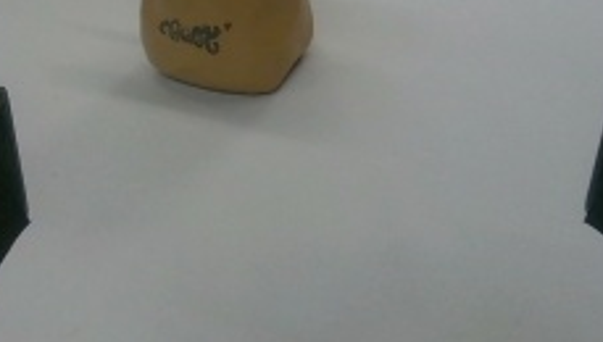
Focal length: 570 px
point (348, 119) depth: 25.4cm.
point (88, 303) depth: 18.8cm.
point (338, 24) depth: 32.0cm.
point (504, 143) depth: 23.6cm.
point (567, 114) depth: 24.8cm.
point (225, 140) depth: 24.6cm.
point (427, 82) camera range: 27.2cm.
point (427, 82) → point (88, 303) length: 17.6cm.
